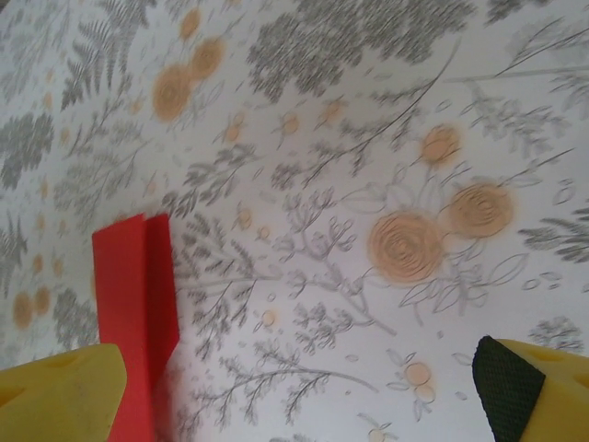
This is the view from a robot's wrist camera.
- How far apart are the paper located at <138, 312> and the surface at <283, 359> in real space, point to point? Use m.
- About 0.119 m
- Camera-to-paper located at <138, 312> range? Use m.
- About 0.265 m
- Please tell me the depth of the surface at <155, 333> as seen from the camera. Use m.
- About 0.263 m
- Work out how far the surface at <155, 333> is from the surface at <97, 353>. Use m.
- About 0.197 m
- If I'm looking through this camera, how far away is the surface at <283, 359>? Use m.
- About 0.222 m
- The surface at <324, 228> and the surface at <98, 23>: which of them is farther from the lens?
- The surface at <98, 23>
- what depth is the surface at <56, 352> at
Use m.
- About 0.344 m
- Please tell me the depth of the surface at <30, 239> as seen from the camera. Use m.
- About 0.383 m
